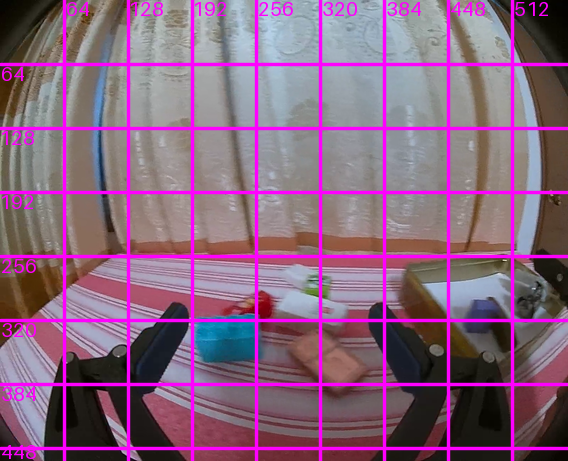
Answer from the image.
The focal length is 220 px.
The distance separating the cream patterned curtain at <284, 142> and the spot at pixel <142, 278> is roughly 38 centimetres.
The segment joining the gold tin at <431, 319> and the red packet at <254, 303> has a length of 20 centimetres.
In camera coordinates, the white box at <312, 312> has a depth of 23 centimetres.
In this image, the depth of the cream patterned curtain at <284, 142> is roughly 39 centimetres.
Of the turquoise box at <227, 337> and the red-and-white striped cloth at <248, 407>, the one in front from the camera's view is the red-and-white striped cloth.
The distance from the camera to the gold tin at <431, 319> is 18 centimetres.
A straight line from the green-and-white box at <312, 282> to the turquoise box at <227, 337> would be 14 centimetres long.
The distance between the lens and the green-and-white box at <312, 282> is 28 centimetres.
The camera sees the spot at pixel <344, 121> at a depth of 31 centimetres.
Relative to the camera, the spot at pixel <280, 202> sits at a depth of 39 centimetres.
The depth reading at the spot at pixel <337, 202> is 38 centimetres.
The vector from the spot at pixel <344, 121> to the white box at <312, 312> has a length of 30 centimetres.
